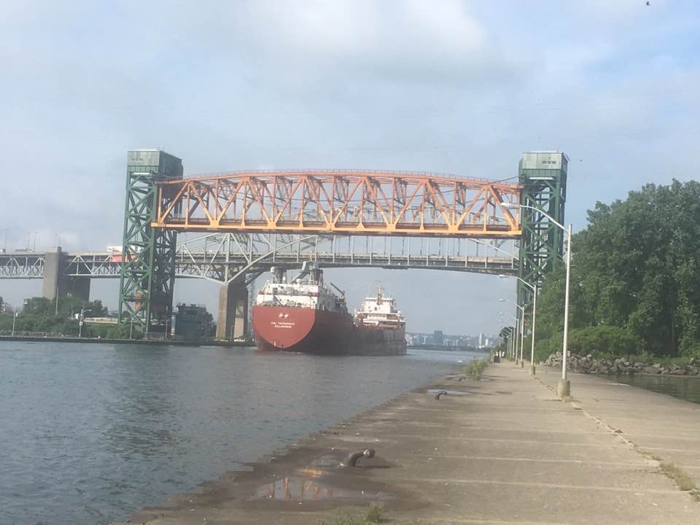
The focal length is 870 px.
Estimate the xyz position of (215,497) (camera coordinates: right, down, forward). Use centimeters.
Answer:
(-190, 332, 1227)

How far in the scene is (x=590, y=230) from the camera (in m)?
70.9

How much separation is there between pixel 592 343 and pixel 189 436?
174 feet

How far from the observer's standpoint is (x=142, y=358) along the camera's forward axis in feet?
232

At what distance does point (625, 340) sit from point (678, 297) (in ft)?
17.4

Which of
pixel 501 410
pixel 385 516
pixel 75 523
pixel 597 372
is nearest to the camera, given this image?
pixel 385 516

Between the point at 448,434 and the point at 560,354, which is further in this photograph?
the point at 560,354

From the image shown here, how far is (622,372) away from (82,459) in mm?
55123

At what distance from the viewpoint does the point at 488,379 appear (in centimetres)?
5031

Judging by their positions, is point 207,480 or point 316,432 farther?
point 316,432

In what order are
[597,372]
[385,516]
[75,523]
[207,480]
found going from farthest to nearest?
[597,372] → [207,480] → [75,523] → [385,516]

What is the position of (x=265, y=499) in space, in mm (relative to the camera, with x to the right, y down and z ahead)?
(-1184, 3298, 12094)

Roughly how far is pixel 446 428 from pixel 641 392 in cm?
2056

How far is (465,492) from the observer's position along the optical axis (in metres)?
12.2

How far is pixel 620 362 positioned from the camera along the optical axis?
66438mm

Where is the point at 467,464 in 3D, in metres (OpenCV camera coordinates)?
(2.03, 3.50, 15.05)

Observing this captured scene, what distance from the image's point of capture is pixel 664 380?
56.7m

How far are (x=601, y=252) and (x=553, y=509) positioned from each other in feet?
200

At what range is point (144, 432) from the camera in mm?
22578

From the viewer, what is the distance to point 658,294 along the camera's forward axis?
6788cm

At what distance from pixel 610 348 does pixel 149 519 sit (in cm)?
6214

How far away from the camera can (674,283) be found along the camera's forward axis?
6794cm

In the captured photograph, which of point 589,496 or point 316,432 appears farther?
point 316,432
